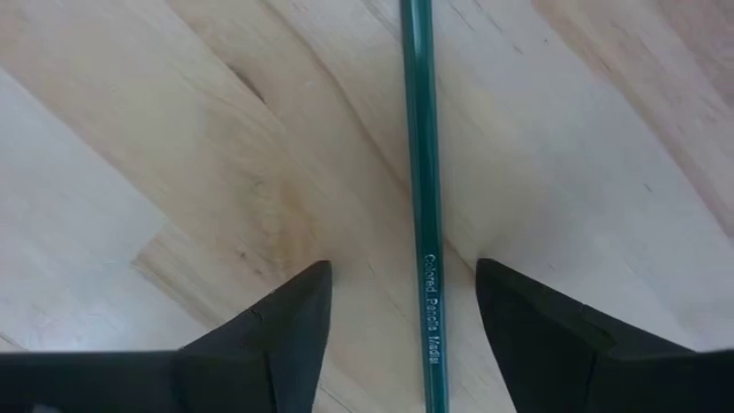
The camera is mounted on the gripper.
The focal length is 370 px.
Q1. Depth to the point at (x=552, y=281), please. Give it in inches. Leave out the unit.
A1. 4.3

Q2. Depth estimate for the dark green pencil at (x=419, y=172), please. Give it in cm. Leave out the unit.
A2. 9.9

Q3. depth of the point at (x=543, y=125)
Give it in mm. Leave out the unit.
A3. 97

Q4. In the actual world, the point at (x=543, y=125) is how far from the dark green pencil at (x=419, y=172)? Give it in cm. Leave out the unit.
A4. 3.5

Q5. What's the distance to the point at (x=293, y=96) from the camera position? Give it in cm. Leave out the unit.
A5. 9.8

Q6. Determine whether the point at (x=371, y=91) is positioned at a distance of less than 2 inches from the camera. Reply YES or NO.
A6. NO.

